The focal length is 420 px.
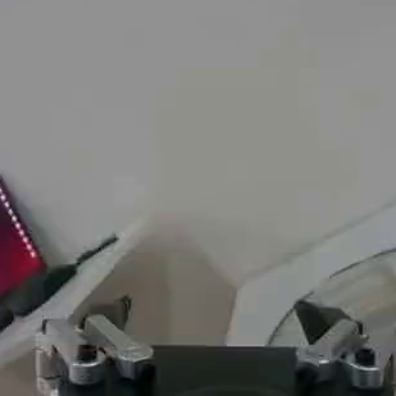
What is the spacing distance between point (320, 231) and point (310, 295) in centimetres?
16.6

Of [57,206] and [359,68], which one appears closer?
[359,68]

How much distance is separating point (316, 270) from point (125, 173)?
0.382 meters

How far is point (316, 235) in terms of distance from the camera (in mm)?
749

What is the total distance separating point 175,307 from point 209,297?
8.1cm

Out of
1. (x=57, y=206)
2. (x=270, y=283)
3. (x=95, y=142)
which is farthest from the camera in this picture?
(x=57, y=206)

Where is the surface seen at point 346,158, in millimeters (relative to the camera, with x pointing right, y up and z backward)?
(242, 64, -690)

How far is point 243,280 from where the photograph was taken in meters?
0.816

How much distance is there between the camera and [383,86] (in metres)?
0.639

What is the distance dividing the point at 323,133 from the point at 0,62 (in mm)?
592

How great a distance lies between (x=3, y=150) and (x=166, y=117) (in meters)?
0.351

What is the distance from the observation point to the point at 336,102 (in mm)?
663

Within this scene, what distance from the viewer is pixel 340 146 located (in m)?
0.685

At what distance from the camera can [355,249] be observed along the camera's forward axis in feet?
2.114

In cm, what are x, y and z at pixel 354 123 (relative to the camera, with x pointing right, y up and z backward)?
(24.6, 11.7, -66.7)

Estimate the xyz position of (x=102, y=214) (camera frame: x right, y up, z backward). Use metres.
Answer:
(-0.188, -0.033, -0.835)

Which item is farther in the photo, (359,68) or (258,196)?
(258,196)

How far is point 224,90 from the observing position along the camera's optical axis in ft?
2.284

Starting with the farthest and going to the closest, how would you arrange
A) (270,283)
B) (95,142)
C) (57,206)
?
(57,206)
(95,142)
(270,283)

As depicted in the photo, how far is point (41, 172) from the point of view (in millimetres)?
834

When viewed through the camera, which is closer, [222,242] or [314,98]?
[314,98]

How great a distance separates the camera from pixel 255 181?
0.739 meters

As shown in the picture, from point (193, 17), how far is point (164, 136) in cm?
20.1
